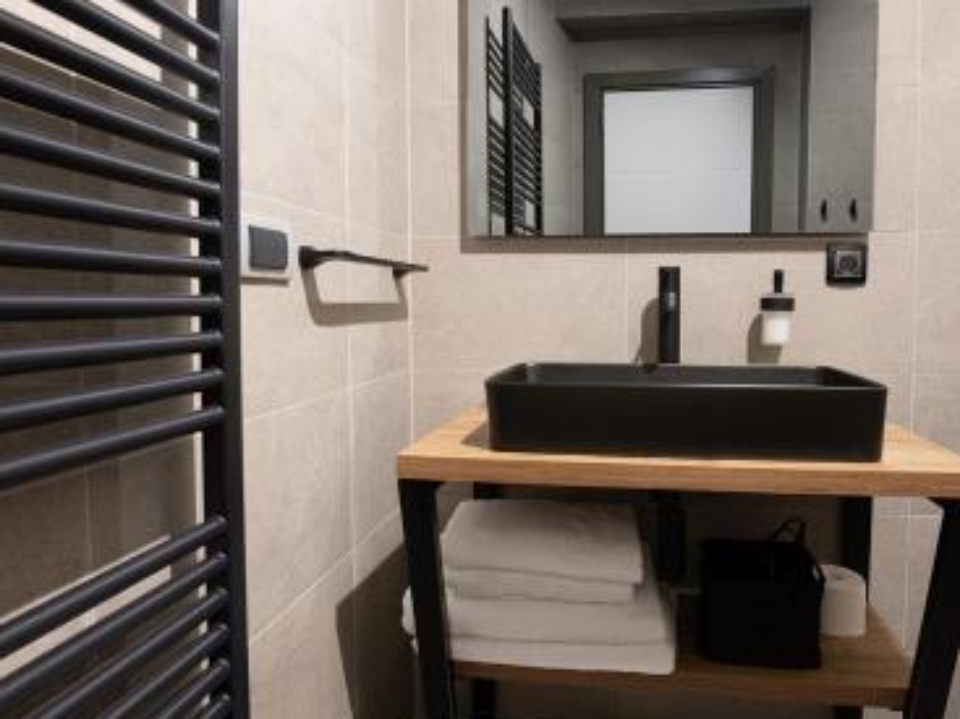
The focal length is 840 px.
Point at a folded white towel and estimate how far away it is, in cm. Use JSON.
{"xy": [555, 618], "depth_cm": 116.8}
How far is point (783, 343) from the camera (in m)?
1.458
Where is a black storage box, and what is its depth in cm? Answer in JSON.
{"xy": [762, 602], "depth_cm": 119.2}
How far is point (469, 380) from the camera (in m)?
1.546
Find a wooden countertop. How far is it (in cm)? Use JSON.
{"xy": [697, 471], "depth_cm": 103.6}
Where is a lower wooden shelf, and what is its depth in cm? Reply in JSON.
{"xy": [780, 686], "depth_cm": 116.1}
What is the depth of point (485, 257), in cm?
153.2
